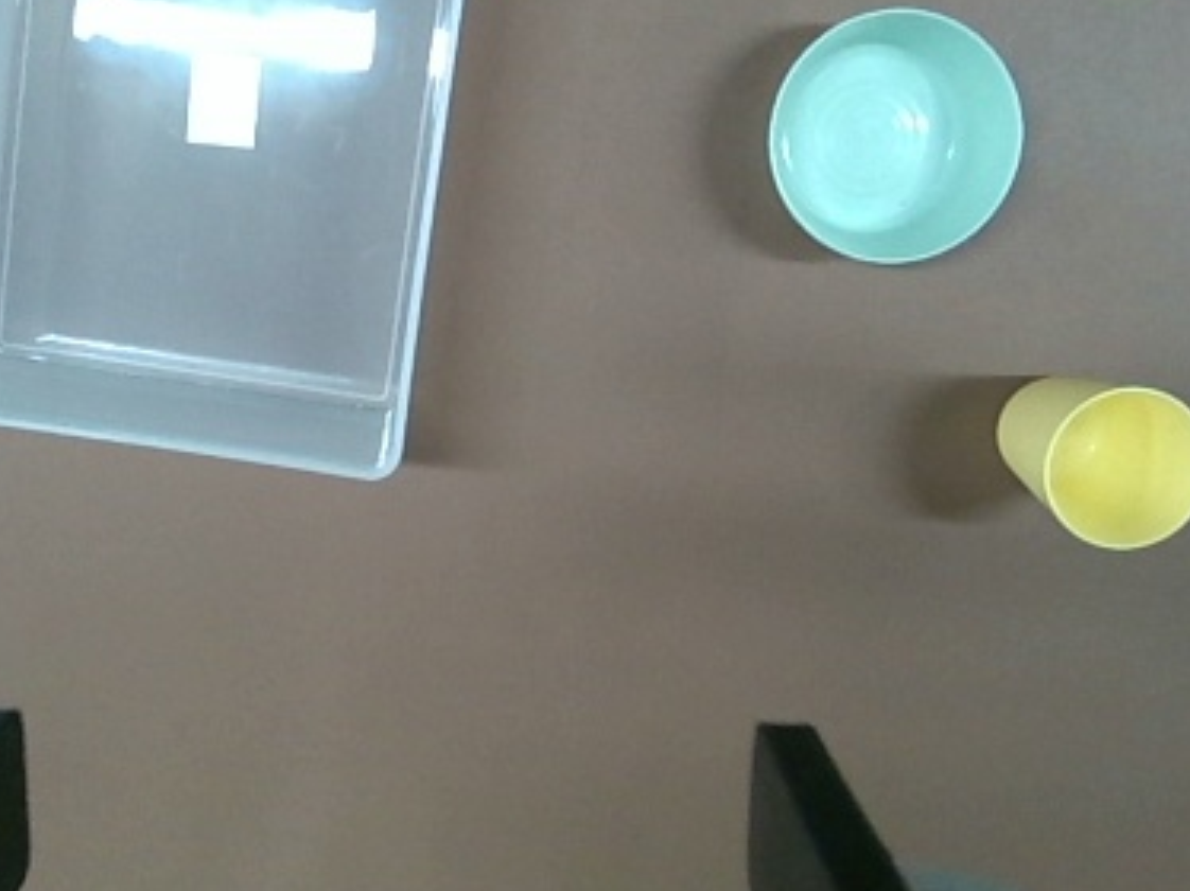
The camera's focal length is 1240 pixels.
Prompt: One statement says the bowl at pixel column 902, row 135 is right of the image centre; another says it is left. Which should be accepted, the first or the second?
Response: The first.

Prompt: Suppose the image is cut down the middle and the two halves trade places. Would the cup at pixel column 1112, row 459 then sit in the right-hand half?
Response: No.

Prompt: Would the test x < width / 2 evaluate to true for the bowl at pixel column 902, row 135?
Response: No.

